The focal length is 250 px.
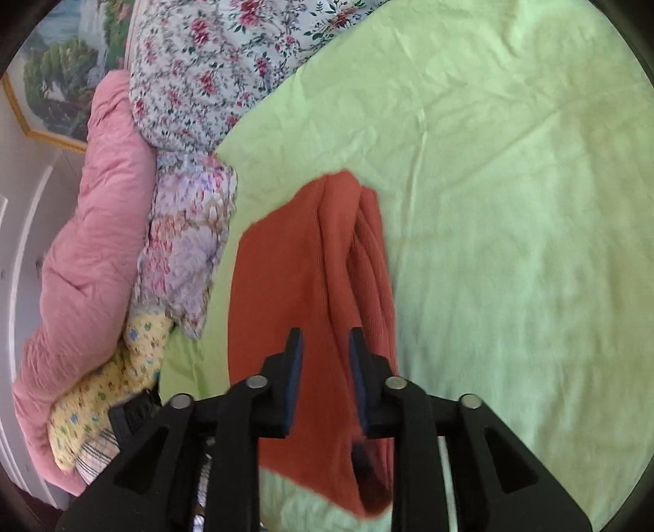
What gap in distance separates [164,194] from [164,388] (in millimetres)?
478

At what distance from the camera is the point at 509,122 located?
12.6 cm

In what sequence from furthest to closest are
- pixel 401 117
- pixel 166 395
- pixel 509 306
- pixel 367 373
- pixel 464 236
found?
pixel 166 395 > pixel 401 117 > pixel 464 236 > pixel 509 306 > pixel 367 373

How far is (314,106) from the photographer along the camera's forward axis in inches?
11.45

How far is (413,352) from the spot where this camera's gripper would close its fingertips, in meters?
0.067

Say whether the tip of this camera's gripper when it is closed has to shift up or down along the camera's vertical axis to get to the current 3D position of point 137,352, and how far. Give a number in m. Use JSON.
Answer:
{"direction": "down", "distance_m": 0.178}

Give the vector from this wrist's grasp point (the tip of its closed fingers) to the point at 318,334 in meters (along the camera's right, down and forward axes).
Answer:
(-0.006, 0.004, 0.027)

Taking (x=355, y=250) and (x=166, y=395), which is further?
(x=166, y=395)

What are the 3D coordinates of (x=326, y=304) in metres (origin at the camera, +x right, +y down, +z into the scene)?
(0.001, 0.021, 0.158)

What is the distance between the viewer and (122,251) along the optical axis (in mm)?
438

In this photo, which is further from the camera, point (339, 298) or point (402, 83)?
point (402, 83)

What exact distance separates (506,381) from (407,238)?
4.83 inches

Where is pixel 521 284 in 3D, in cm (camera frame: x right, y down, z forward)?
(11.6, 0.8, 11.5)

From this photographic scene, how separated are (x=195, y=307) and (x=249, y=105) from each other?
0.444 metres

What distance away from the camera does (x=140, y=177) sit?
0.448 meters

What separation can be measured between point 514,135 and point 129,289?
2.376ft

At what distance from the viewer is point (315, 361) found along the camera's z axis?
5.96 inches

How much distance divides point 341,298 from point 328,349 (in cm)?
3.2

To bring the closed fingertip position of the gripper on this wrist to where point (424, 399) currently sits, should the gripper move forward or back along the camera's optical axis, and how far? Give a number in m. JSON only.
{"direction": "back", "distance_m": 0.062}

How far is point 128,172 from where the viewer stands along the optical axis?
16.66 inches

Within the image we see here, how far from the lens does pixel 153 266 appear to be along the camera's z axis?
1.598 feet

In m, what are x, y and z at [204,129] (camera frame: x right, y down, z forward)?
(-0.253, -0.296, 0.423)

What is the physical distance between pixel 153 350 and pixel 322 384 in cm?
57.9

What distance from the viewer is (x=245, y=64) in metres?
0.270

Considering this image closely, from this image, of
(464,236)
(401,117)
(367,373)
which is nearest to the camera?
(367,373)

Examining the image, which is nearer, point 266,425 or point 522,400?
point 266,425

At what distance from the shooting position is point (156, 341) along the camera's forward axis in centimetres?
51.3
